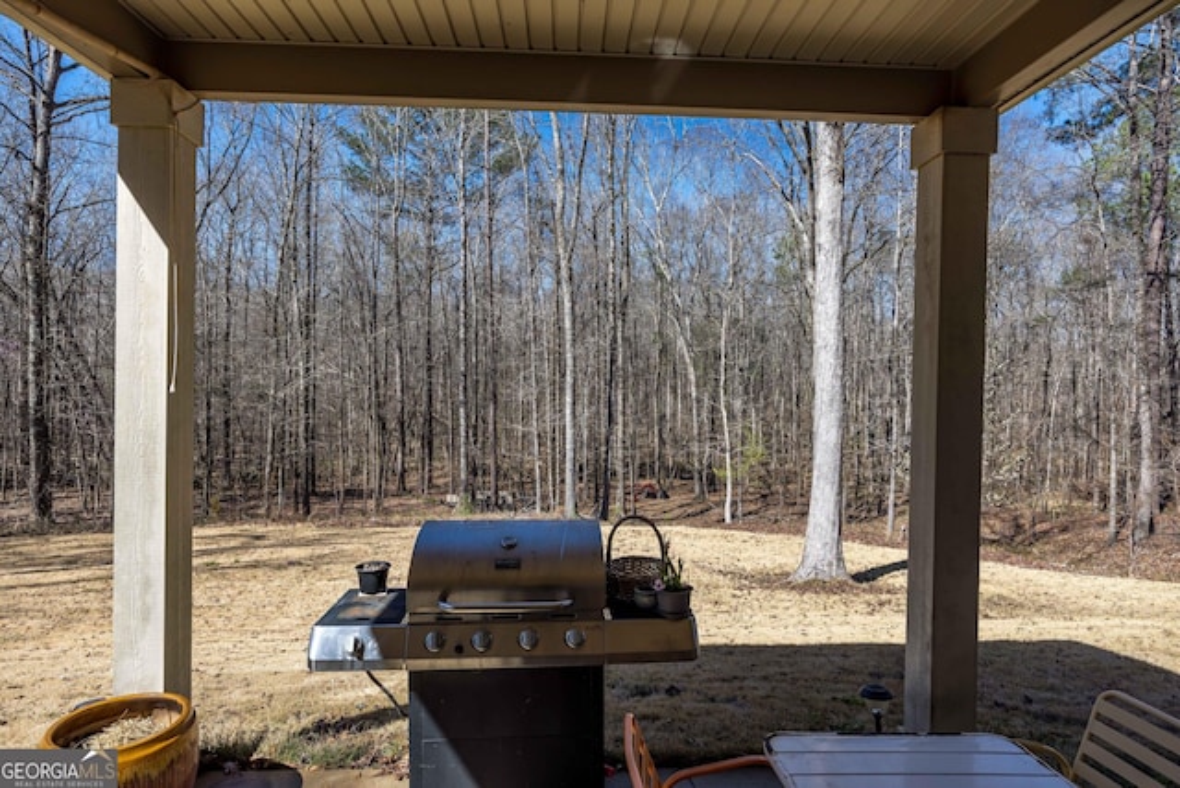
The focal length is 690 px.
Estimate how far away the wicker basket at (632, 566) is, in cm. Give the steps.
Edge pixels: (633, 514), (633, 603)
Real size: about 31.0 cm
Apparent size = 603 - 514 = 89 px
Depth = focal length * real size / apparent size = 690 * 31.0 / 89 = 240.3 cm
